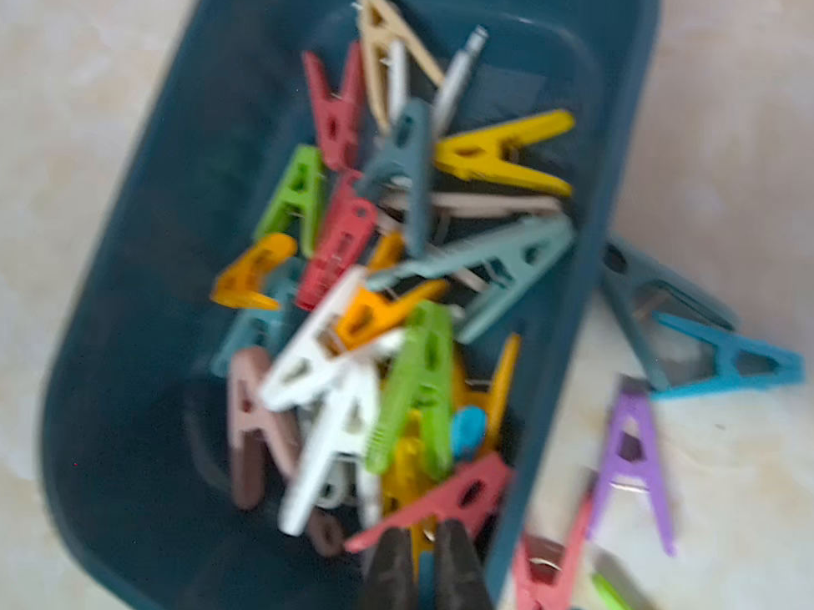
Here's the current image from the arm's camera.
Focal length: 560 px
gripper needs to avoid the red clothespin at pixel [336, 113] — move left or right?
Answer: right
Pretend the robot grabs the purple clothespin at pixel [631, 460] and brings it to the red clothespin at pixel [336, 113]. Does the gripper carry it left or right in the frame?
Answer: left
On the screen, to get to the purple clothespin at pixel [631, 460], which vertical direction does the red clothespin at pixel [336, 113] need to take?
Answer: down
